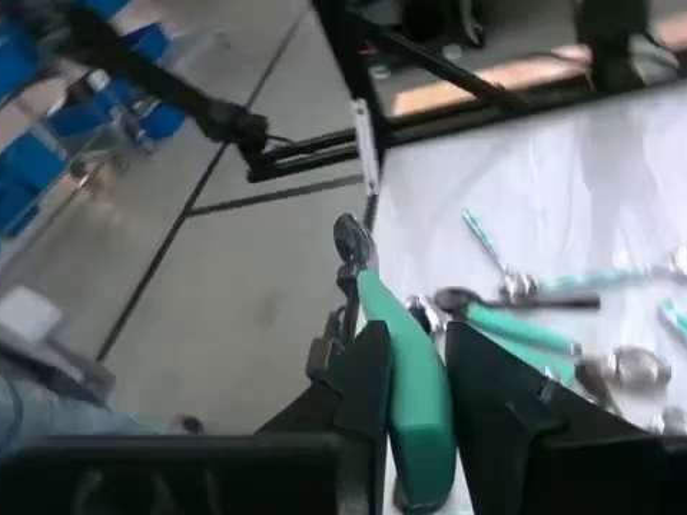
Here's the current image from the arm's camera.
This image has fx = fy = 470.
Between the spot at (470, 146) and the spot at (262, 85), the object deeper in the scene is the spot at (262, 85).
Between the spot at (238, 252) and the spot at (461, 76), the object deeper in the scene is the spot at (238, 252).
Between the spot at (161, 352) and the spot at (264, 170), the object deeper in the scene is the spot at (161, 352).
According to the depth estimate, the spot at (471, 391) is 3 inches from the camera.
